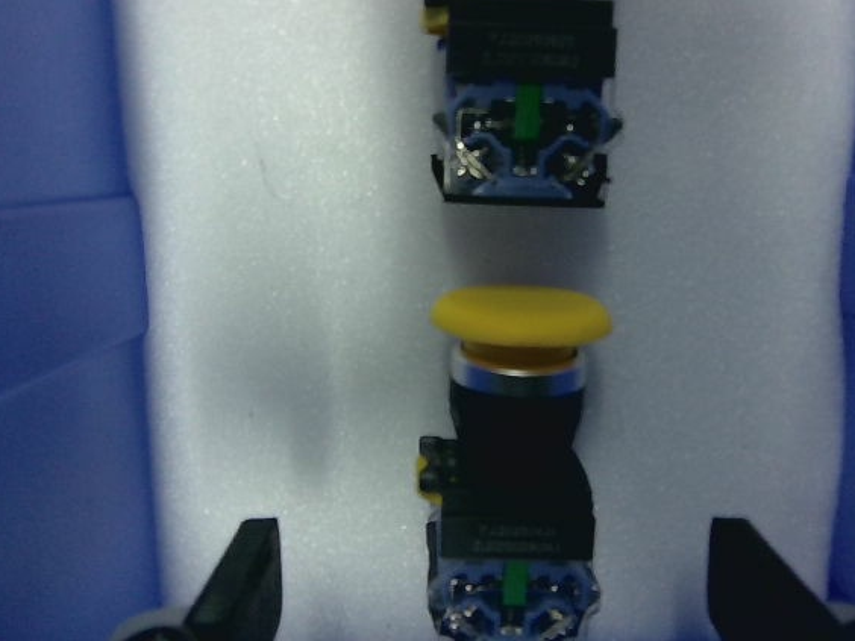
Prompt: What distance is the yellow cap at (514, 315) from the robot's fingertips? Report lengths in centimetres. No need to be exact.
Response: 5

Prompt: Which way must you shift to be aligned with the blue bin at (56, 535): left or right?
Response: left

